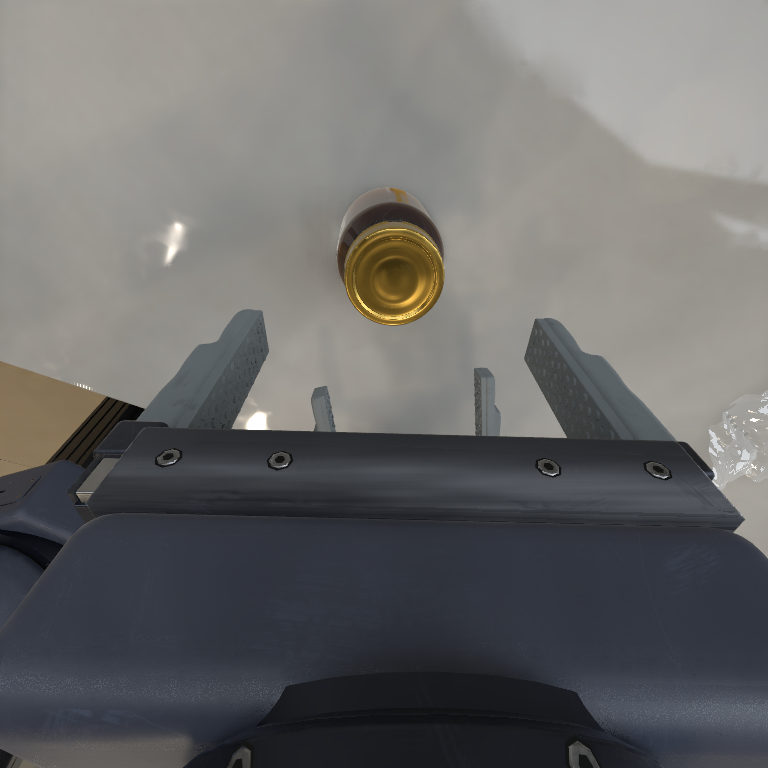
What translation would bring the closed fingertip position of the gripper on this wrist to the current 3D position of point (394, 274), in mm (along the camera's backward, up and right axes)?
(-54, 41, 0)

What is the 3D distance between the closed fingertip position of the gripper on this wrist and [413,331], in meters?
0.190

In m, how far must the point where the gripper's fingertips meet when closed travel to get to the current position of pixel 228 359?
0.069

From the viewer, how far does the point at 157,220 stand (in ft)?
0.938

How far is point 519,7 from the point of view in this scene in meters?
0.228

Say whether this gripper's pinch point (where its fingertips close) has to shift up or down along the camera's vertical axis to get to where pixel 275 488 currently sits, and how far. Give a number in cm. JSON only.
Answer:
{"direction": "down", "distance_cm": 3.9}

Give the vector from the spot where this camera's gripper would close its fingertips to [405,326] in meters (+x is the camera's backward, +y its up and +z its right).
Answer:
(-0.183, 0.031, 0.013)

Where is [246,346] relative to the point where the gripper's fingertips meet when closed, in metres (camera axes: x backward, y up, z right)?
(0.024, -0.007, -0.056)

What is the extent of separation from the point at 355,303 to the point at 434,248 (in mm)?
54

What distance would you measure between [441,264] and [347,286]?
0.054m

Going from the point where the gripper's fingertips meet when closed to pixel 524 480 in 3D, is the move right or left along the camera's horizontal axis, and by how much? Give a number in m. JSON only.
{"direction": "right", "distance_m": 0.020}

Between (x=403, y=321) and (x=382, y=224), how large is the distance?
0.056 m

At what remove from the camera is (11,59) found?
0.758ft

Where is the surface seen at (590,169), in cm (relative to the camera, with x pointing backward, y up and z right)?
(-28.0, 15.7, 15.1)

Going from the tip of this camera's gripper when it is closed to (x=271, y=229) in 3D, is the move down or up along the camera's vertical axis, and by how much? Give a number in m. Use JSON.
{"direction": "up", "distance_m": 0.098}

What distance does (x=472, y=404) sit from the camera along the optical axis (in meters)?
0.402

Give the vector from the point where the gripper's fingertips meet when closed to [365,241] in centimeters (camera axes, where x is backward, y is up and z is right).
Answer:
(-4.3, 5.6, -1.6)

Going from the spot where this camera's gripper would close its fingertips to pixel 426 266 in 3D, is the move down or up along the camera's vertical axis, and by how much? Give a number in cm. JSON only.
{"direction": "up", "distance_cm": 4.5}

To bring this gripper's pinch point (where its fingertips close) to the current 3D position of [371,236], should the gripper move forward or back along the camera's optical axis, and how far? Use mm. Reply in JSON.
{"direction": "forward", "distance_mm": 42}

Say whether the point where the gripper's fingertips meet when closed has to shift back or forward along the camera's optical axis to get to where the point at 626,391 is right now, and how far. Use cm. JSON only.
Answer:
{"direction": "back", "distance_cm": 4.7}
